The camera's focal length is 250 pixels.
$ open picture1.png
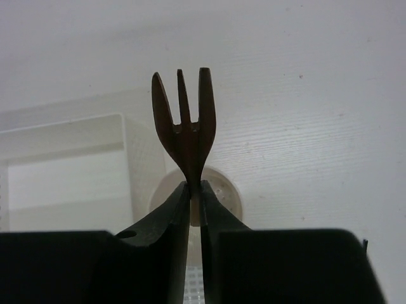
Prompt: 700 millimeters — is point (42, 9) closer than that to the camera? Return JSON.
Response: {"value": true}

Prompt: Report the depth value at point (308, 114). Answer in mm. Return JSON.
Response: {"value_mm": 269}

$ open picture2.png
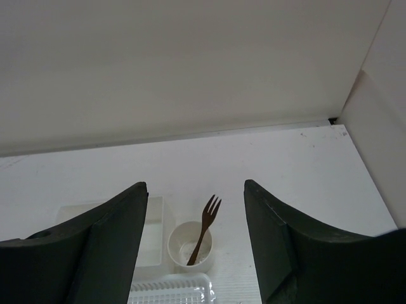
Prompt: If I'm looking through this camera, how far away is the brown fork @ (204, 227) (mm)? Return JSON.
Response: {"value_mm": 418}

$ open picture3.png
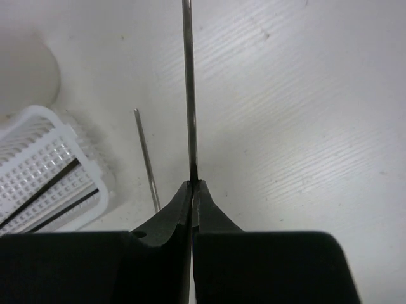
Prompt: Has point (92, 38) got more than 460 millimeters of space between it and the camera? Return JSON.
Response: {"value": false}

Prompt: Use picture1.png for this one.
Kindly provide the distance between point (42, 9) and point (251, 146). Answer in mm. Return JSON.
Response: {"value_mm": 326}

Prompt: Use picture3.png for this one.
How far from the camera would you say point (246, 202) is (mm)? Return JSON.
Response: {"value_mm": 241}

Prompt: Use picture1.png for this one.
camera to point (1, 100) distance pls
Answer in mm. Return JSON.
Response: {"value_mm": 318}

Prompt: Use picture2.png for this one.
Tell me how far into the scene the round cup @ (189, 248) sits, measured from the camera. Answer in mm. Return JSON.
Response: {"value_mm": 482}

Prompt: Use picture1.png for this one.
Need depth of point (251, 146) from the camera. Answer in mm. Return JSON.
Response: {"value_mm": 272}

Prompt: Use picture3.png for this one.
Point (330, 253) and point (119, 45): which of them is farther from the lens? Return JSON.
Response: {"value": "point (119, 45)"}

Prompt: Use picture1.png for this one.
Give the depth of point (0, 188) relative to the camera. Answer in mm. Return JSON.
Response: {"value_mm": 291}

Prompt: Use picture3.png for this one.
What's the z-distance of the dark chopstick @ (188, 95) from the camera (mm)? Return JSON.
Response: {"value_mm": 221}

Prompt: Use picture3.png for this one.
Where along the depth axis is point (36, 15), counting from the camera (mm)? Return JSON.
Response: {"value_mm": 221}

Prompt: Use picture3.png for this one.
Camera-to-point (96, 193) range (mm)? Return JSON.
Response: {"value_mm": 253}

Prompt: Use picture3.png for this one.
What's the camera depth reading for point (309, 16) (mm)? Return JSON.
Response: {"value_mm": 200}

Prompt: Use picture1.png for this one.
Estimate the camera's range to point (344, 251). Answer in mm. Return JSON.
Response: {"value_mm": 32}

